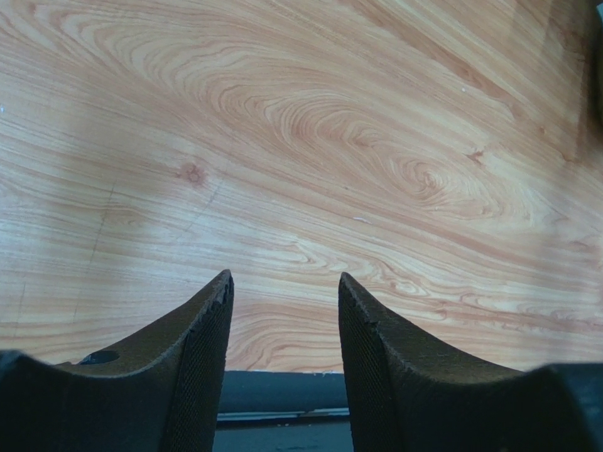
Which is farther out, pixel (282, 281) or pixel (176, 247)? It's pixel (282, 281).
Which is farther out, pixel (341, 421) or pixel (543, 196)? It's pixel (543, 196).
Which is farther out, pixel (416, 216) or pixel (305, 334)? It's pixel (416, 216).
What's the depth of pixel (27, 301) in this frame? About 196 millimeters from the camera.
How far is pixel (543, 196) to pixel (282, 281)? The distance is about 328 millimeters.
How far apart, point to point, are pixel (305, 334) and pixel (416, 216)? Around 135 millimeters.
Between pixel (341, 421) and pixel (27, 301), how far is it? They're about 239 millimeters apart.
